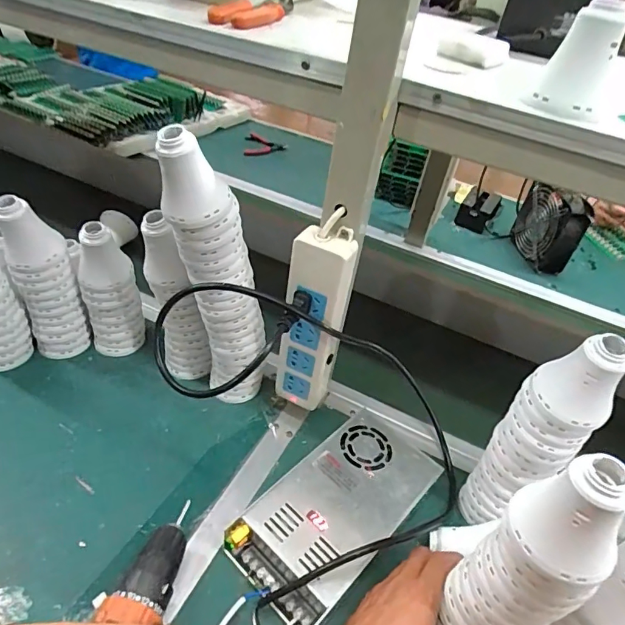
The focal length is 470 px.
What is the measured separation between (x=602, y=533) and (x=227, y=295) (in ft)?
1.24

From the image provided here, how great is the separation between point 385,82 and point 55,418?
0.51m

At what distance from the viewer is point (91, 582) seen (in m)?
0.43

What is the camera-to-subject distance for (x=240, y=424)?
1.924 ft

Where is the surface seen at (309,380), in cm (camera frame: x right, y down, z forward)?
(-0.3, 7.9, 54.2)

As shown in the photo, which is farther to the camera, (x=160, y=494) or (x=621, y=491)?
(x=160, y=494)

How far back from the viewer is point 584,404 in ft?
1.25

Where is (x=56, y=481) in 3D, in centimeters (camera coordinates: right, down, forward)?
(-27.2, 18.0, 50.0)

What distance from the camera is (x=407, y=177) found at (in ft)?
3.59

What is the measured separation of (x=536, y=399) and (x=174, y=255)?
1.230 feet

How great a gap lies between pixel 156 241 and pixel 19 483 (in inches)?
11.46

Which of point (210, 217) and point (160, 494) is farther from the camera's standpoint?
point (160, 494)

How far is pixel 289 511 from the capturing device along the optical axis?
1.497 ft

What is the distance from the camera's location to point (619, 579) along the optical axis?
0.32 m

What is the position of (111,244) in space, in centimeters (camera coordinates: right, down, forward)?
(-25.7, -8.7, 60.2)

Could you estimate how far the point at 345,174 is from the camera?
16.93 inches

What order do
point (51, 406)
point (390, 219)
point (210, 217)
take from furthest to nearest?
point (390, 219) > point (51, 406) > point (210, 217)

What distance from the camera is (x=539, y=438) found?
41.6 cm

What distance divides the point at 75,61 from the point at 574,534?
1884 millimetres

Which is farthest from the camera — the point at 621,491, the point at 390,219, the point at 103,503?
the point at 390,219

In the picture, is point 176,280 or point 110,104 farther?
point 110,104

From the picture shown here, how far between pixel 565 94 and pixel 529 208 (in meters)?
0.69

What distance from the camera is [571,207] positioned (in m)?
0.89
